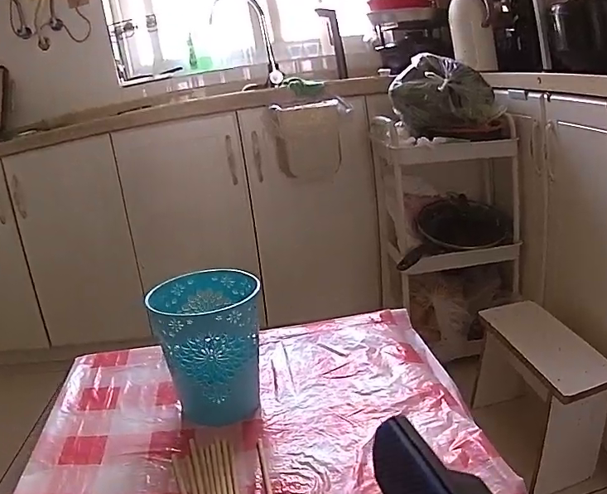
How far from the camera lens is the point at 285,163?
4.624 feet

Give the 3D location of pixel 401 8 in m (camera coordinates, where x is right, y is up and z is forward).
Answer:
(0.362, 0.771, 1.535)

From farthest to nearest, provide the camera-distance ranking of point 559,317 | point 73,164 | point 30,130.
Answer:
point 30,130 → point 73,164 → point 559,317

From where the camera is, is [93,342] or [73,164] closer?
[73,164]

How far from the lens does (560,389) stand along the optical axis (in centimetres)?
83.7

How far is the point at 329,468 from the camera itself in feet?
1.624

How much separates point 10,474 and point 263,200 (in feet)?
3.396

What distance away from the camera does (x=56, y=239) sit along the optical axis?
1446 mm

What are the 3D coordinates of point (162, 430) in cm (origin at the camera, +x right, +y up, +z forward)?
(-16.4, -22.4, 57.3)

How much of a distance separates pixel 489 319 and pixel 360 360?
1.821ft

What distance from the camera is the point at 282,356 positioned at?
72.5 cm

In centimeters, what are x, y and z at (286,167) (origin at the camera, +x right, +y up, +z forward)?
(-4.5, 22.2, 143.1)

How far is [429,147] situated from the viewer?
1.196 metres

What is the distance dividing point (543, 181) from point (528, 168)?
7.2cm

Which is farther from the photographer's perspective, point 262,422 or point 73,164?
point 73,164

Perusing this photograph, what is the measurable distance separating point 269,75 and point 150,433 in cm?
155.8

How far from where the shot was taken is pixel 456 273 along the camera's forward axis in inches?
54.13

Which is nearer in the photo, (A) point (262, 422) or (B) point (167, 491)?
(B) point (167, 491)

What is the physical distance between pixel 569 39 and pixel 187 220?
1230mm

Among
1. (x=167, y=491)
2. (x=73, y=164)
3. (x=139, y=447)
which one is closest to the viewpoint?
(x=167, y=491)

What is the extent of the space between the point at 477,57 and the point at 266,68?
0.824 metres

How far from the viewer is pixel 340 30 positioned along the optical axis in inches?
75.50

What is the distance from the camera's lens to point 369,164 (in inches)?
57.83
